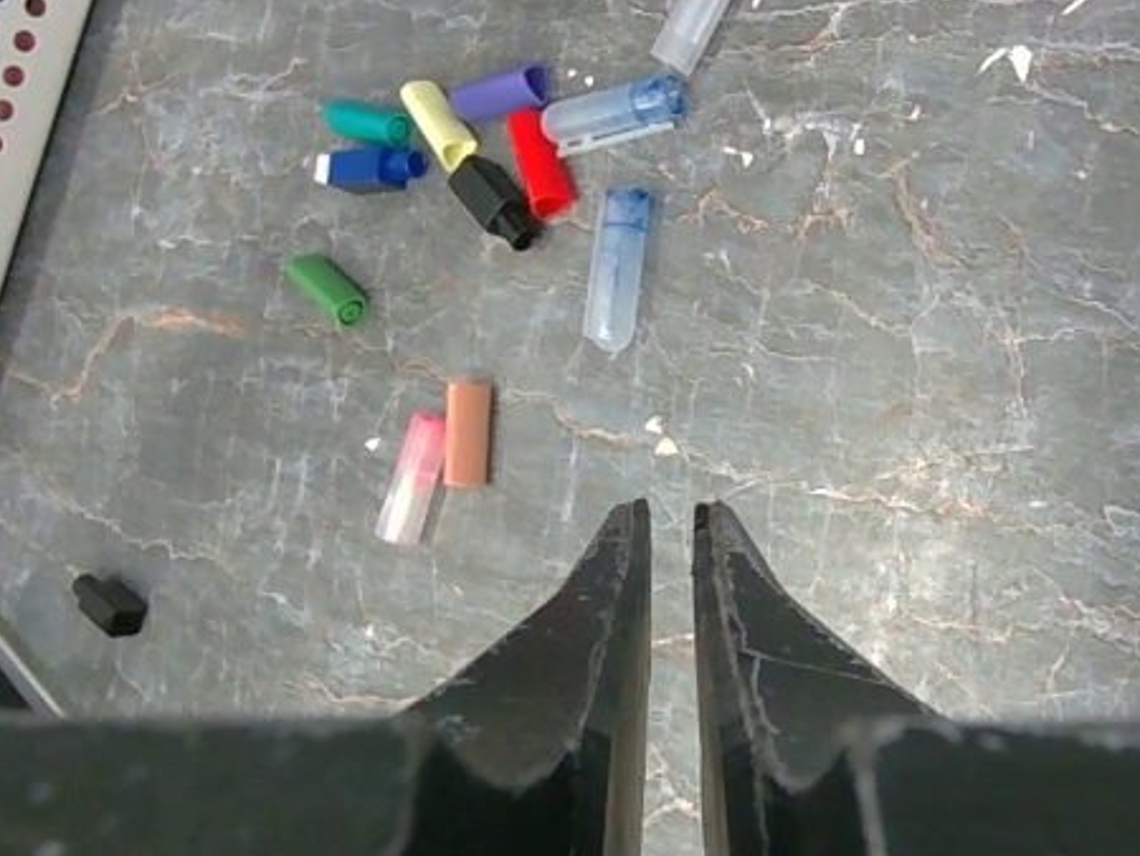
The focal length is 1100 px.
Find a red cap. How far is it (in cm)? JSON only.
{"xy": [543, 170], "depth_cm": 31.3}
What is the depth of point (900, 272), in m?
0.26
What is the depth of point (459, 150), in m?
0.34
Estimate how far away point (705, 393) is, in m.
0.29
